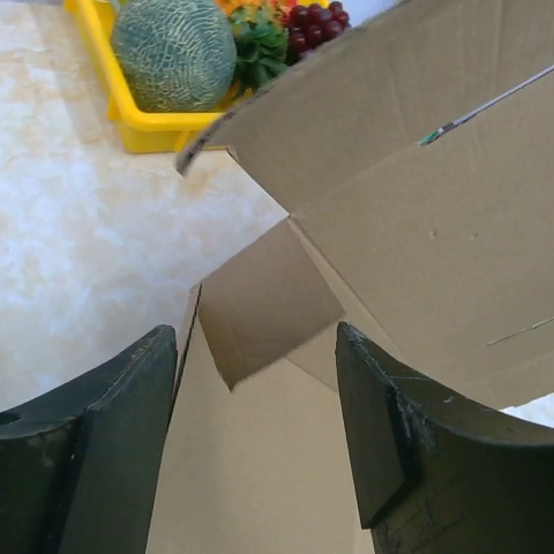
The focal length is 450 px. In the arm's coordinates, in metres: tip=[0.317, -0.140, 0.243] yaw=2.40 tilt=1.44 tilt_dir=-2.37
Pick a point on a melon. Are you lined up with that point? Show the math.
Melon: at (172, 46)
Spot straight below the gripper: (123, 454)
Offset right in the picture ~ -0.030 m (as if seen from straight overhead; perspective puts the point's pixel right of the landing spot)
Offset up in the picture ~ 0.311 m
Picture right, in the arm's axes = (cos(yaw), sin(yaw)) = (cos(2.40), sin(2.40)) = (-0.737, 0.675)
Picture up, in the arm's axes = (-sin(yaw), cos(yaw)) = (-0.675, -0.737)
Move = offset right * picture right + offset up * picture up = -0.030 * (-0.737, 0.675) + 0.311 * (-0.675, -0.737) = (-0.188, -0.249) m
Target = tip + move = (0.317, -0.140) + (-0.188, -0.249) = (0.129, -0.389) m
Length of the move = sqrt((-0.188)**2 + (-0.249)**2) = 0.312 m
Lined up (within 0.02 m)? 0.312 >= 0.02, so no
